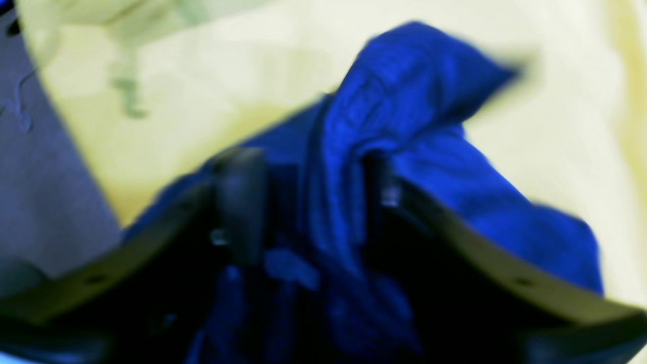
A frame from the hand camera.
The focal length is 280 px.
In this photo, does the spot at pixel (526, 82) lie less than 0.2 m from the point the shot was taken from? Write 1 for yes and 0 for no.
1
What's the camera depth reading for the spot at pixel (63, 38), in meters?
0.171
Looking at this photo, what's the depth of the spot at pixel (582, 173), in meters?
0.133
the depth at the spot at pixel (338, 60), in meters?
0.152
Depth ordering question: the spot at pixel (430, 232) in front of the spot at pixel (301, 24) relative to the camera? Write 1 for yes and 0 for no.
1
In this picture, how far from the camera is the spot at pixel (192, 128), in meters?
0.165
